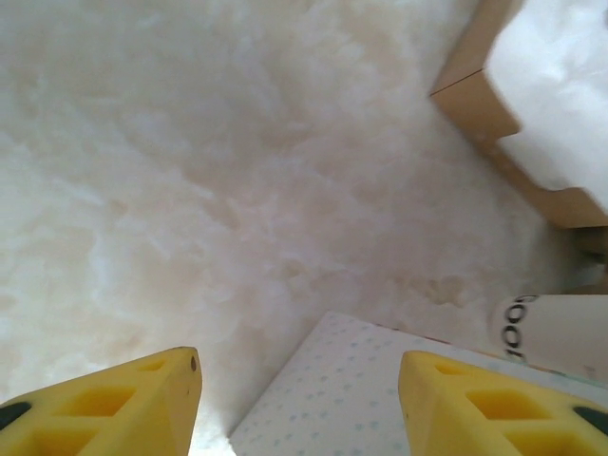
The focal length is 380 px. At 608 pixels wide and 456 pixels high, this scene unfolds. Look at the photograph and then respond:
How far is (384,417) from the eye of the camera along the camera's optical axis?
0.496 feet

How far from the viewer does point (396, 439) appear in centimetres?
14.0

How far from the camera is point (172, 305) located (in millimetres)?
236

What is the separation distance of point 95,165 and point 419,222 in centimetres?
24.8

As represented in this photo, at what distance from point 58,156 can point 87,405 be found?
0.633 feet

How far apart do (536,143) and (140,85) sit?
322 mm

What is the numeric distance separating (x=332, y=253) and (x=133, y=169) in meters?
0.149

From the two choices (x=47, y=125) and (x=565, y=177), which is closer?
(x=47, y=125)

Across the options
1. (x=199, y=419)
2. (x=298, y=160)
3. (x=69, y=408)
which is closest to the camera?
(x=69, y=408)

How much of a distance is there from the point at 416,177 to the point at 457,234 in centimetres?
6.6

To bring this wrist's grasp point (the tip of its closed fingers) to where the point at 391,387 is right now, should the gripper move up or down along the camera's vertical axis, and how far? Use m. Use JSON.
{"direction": "down", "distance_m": 0.036}

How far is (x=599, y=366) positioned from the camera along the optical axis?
0.254 meters

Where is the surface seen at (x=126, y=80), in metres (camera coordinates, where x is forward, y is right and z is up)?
(0.234, -0.108, 0.095)

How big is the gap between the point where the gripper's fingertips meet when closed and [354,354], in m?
0.121

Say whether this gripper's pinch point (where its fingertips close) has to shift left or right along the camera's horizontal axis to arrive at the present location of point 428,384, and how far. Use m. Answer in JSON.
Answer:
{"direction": "right", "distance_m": 0.026}

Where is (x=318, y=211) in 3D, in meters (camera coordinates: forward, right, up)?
(0.282, 0.016, 0.015)

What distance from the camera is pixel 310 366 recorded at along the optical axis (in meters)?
0.231

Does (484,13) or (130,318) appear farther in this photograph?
(484,13)

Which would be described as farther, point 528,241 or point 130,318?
point 528,241

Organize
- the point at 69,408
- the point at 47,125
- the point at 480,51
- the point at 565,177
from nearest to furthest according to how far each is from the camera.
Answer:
1. the point at 69,408
2. the point at 47,125
3. the point at 480,51
4. the point at 565,177

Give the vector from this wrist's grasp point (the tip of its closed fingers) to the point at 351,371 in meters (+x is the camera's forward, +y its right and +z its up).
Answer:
(0.101, 0.028, -0.039)

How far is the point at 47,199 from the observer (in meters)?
0.213

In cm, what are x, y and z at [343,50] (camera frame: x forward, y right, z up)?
(30.0, 3.7, 14.6)

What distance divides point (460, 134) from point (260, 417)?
0.962 feet

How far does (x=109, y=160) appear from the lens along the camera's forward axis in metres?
0.227

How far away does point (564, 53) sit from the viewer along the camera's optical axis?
13.76 inches

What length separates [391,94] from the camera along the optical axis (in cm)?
31.7
